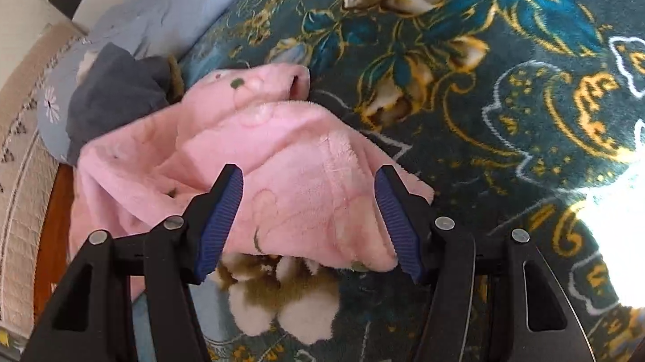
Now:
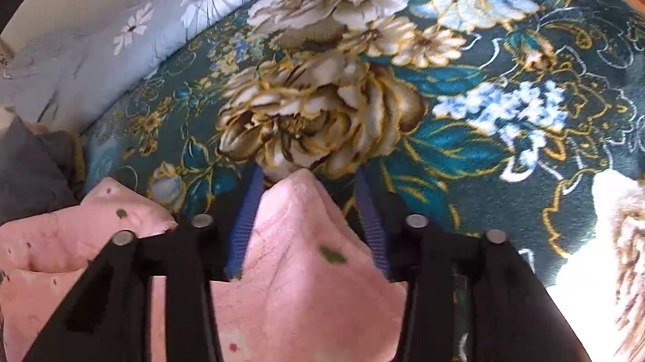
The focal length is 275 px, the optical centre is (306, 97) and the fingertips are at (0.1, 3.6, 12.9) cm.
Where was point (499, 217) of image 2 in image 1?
[621, 13]
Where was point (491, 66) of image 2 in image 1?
out of view
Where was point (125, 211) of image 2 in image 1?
[242, 78]
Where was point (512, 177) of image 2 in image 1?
out of view
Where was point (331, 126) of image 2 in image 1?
out of view
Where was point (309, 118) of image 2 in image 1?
out of view
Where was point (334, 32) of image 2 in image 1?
out of view
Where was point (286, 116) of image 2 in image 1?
out of view
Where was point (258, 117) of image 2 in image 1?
out of view
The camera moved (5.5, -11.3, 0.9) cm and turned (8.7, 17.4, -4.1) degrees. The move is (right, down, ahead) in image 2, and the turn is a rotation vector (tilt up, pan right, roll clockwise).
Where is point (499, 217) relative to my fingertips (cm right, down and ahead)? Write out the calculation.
Match in image 1: (621, 13)
Lens distortion: too large to triangulate
Estimated depth ~ 14.7 cm
Right of the camera ~ 13.9 cm
Down from the camera ~ 8.7 cm
Offset = (right, down, depth) - fingertips = (13.9, 8.7, 14.7) - (0.1, 3.6, 12.9) = (13.8, 5.1, 1.8) cm
Is that point where the fingertips would close? no
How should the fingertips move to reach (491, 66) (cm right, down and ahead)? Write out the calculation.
Match in image 1: out of view, so can't triangulate
Estimated depth ~ 23.0 cm
Right of the camera ~ 18.8 cm
Down from the camera ~ -3.1 cm
Offset = (right, down, depth) - fingertips = (18.8, -3.1, 23.0) - (0.1, 3.6, 12.9) = (18.7, -6.7, 10.1) cm
Is that point where the fingertips would close? no
